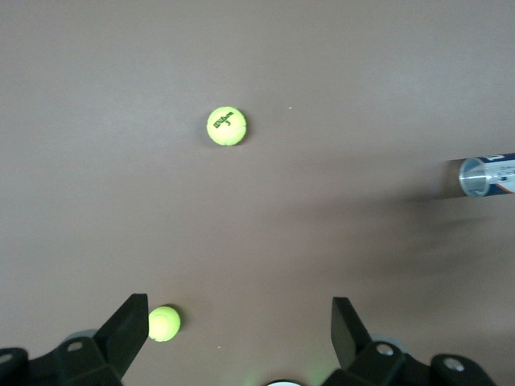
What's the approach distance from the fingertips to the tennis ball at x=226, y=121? Around 38.4cm forward.
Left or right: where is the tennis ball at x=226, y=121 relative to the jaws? left
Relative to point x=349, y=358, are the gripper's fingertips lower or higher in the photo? In the photo, the gripper's fingertips appear higher than point x=349, y=358.
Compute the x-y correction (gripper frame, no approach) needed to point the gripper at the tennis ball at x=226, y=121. The gripper should go 4.8cm left and 15.8cm up.
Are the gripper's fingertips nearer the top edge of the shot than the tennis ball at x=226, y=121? No.
